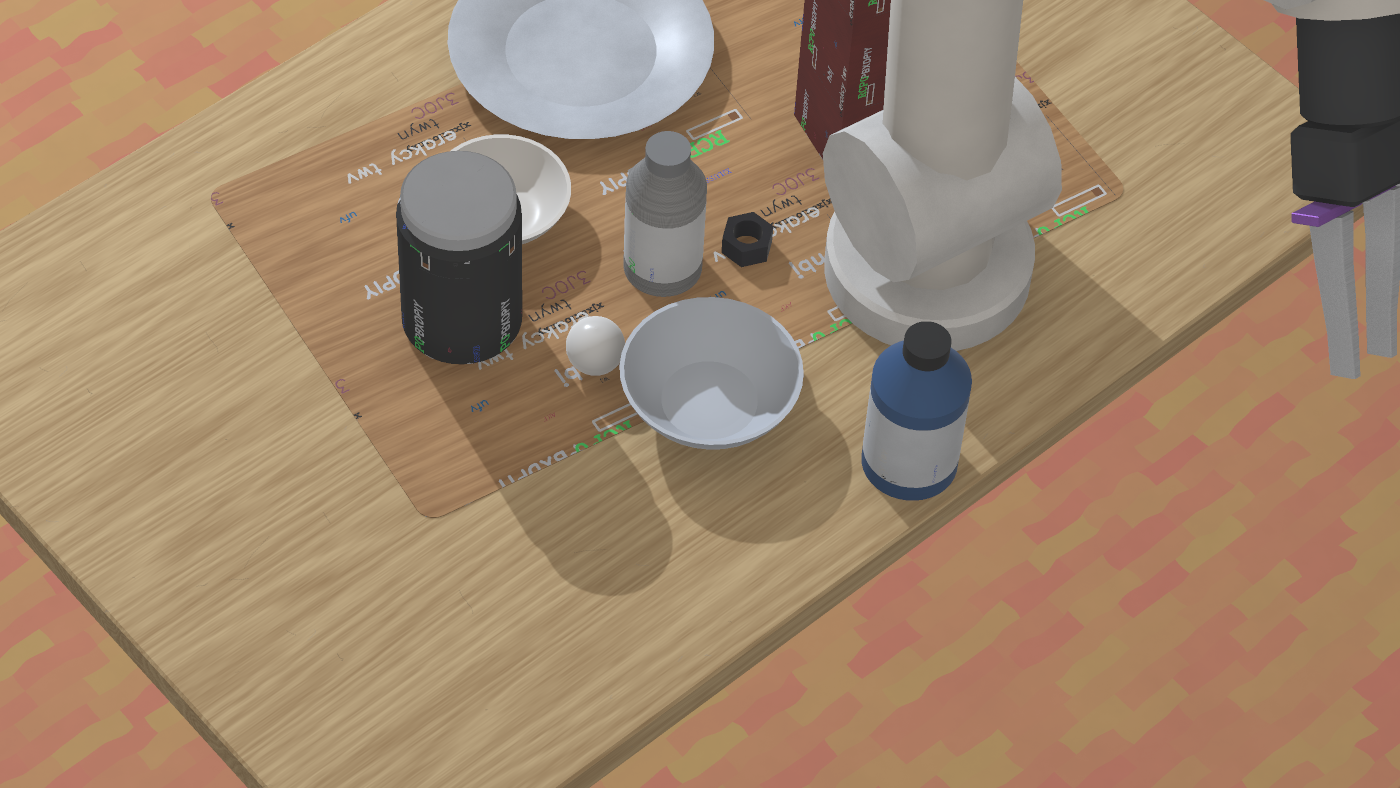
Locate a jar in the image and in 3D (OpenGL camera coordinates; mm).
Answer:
(460, 257), at (-154, 88, -2197)

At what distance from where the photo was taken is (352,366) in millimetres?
2289

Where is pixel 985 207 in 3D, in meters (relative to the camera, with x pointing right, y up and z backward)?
(0.186, 0.122, -2.228)

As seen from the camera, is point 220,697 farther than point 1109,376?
No

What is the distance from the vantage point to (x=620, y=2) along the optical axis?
248.8 centimetres

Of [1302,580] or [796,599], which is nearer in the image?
[796,599]

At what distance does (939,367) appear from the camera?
2157 millimetres

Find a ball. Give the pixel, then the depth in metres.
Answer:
(595, 345), 2.262 metres

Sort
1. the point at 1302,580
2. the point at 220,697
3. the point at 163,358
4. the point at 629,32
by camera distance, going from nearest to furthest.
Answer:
the point at 220,697 < the point at 163,358 < the point at 629,32 < the point at 1302,580

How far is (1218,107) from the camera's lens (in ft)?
8.06

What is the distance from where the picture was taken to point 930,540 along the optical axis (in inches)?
120.35

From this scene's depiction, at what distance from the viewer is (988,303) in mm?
2297

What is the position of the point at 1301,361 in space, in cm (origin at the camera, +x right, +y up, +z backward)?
(56.2, 3.0, -319.2)

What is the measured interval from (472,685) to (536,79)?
19.85 inches

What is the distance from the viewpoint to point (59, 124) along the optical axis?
330.6cm

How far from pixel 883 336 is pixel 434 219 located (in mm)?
325

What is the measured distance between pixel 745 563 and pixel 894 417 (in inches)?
5.41

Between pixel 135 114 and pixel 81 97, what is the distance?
0.190 feet

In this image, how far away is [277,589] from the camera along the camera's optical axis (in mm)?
2183
